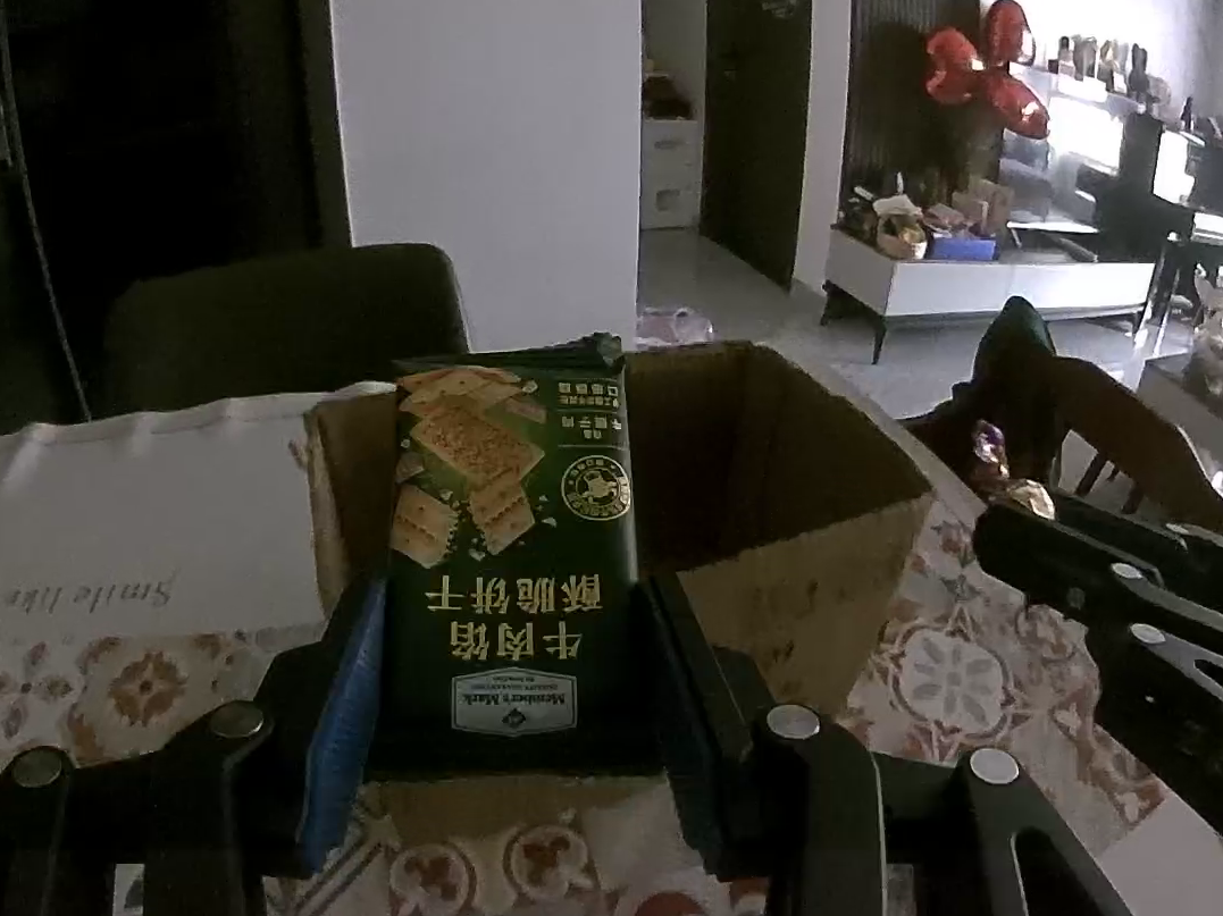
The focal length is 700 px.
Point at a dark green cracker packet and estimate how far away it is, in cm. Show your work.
Location: (511, 563)
Edge pixels: (389, 557), (636, 552)
Apparent size = √((636 - 389)² + (557 - 552)²) = 247 px
Real size ≈ 4.2 cm
Depth = focal length × real size / apparent size = 700 × 4.2 / 247 = 11.9 cm
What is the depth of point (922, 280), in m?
2.01
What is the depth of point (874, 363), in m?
2.13
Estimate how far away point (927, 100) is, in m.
2.09
